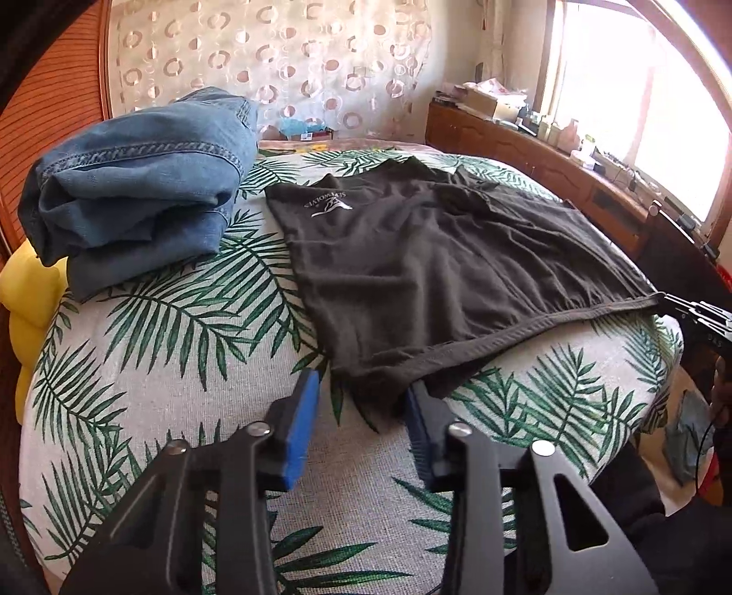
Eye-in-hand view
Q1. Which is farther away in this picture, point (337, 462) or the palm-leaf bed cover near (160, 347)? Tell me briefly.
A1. Probably the palm-leaf bed cover near (160, 347).

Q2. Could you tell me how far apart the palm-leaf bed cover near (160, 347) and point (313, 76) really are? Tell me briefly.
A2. Around 2060 mm.

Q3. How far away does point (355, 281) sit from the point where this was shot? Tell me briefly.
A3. Its depth is about 168 mm.

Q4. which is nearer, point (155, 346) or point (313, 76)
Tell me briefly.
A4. Point (155, 346) is in front.

